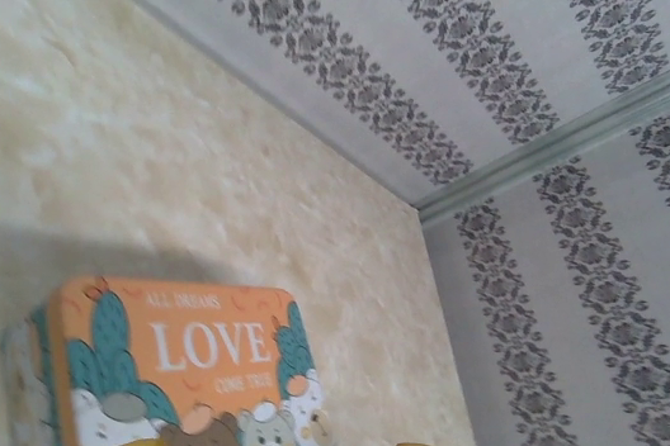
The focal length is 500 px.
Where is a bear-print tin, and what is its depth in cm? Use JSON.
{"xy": [123, 360], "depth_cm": 23.3}
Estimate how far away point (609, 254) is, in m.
0.676
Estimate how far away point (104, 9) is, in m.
0.430
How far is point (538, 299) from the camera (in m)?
0.725
